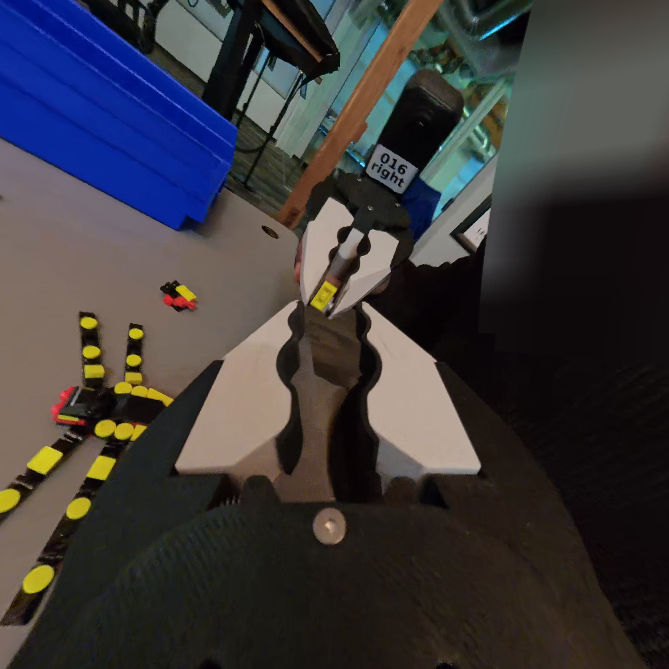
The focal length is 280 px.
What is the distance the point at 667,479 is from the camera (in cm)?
13.9

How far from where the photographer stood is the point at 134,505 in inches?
2.23

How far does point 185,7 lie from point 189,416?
6.698m

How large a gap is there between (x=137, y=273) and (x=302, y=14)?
1445 mm

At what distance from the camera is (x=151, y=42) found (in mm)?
2445

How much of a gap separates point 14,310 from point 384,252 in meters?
0.236

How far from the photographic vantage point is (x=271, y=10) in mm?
1077

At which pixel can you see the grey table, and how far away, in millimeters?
(145, 253), 270 millimeters

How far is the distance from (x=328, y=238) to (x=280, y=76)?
6.424 metres

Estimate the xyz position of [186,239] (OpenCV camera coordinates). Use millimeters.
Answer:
(-173, -112, 329)

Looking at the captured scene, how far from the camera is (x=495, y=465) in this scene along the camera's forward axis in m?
0.064

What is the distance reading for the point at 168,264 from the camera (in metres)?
0.280

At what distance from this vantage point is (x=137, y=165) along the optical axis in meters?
0.277

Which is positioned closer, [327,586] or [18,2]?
[327,586]

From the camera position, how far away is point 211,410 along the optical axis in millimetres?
77

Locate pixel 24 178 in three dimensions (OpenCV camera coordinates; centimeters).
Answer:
(-26.5, -13.3, 24.0)

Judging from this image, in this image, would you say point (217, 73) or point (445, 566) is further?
point (217, 73)
